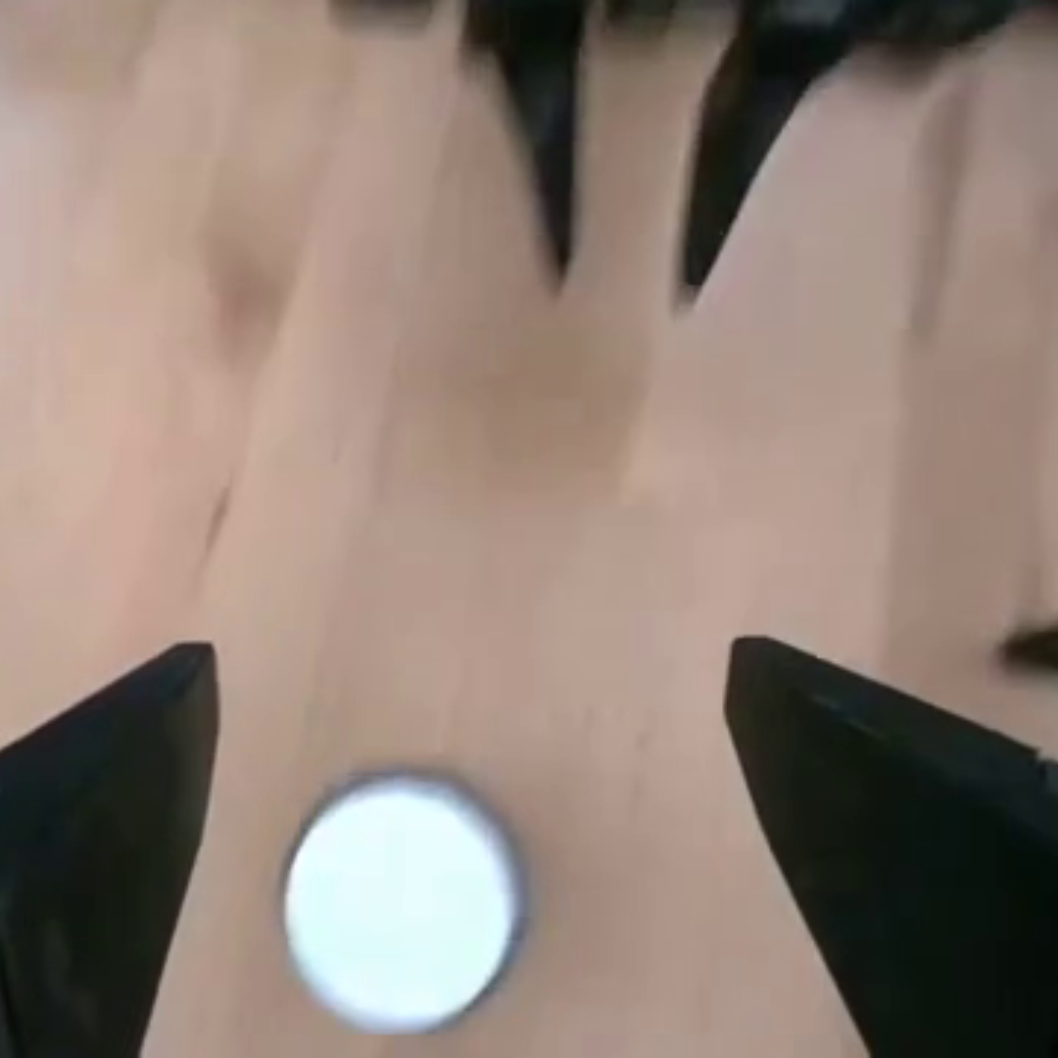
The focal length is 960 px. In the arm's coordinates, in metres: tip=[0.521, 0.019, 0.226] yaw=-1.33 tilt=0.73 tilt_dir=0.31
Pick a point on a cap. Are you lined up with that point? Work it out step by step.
Cap: pixel (401, 900)
Going straight down, the gripper lands at: (471, 832)
Error right in the picture ≈ -0.017 m
Error up in the picture ≈ -0.022 m
Picture right, in the arm's axes = (cos(yaw), sin(yaw)) = (cos(-1.33), sin(-1.33)) = (0.238, -0.971)
Picture up, in the arm's axes = (-sin(yaw), cos(yaw)) = (0.971, 0.238)
Move = error right · picture right + error up · picture up = -0.017 · (0.238, -0.971) + (-0.022) · (0.971, 0.238) = (-0.025, 0.011) m
Goal = tip + move = (0.521, 0.019) + (-0.025, 0.011) = (0.496, 0.030) m
Distance to move = √((-0.025)² + 0.011²) = 0.027 m
Lined up (within 0.02 m)? 0.027 ≥ 0.02, so no
